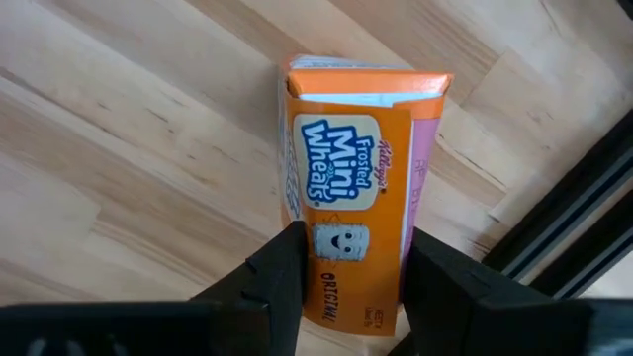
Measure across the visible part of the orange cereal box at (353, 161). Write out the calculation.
True size ≈ 7.2 cm
Endpoints: (329, 328), (367, 64)
Apparent size = √((367 - 329)² + (328 - 64)²) = 267 px
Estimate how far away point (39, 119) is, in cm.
18.6
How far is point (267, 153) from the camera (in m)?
0.208
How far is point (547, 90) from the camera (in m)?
0.209
